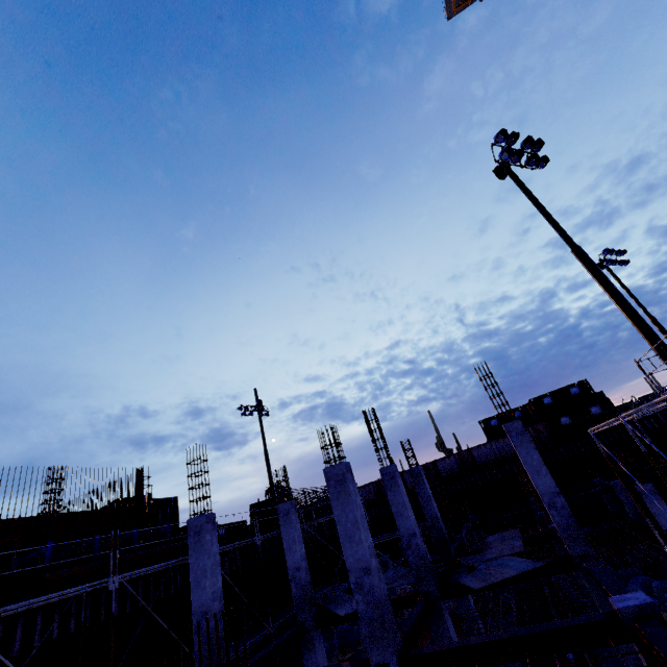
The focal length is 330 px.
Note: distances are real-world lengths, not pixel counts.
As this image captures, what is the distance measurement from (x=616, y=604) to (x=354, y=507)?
5.29m

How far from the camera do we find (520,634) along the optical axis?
6.54m

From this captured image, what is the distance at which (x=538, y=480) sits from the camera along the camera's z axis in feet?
36.5

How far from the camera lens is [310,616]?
41.5 feet

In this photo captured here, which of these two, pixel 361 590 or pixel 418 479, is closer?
pixel 361 590

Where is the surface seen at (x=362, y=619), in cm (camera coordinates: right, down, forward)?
(65, 653, 762)

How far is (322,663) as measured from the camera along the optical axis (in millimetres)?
12172

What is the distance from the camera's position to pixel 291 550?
13789mm

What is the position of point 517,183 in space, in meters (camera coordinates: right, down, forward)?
(8.06, -6.55, 14.62)

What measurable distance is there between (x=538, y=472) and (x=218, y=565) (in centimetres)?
1069

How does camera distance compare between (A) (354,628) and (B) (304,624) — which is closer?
(B) (304,624)

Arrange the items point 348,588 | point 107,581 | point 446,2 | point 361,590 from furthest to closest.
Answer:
point 446,2 > point 348,588 > point 107,581 > point 361,590

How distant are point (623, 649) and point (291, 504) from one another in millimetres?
11302

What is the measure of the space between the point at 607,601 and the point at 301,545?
1031cm

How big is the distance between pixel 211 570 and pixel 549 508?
1071cm

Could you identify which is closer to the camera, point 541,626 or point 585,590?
point 541,626

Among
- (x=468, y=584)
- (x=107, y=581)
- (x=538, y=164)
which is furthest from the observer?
(x=538, y=164)

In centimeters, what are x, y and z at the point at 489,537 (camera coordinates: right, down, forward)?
(802, 1048, 1716)

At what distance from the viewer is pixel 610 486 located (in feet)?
70.8

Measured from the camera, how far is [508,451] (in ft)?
114

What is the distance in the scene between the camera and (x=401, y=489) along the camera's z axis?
42.4ft

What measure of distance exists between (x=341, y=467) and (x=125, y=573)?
9.29 meters

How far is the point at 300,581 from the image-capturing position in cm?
1323
